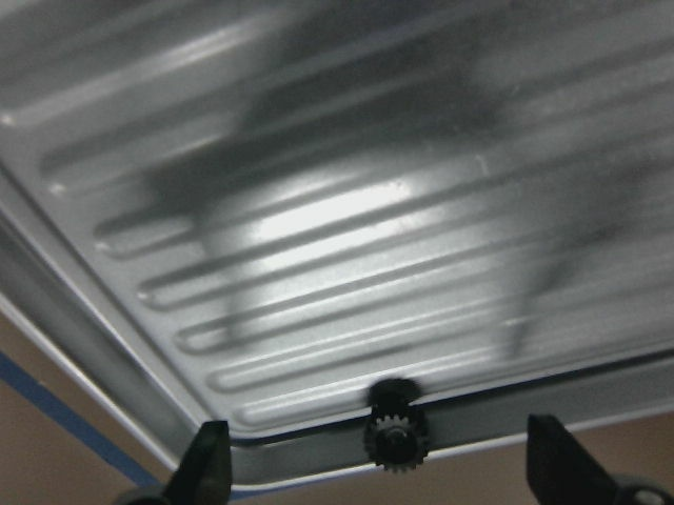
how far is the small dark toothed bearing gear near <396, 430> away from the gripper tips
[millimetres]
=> 8 mm.
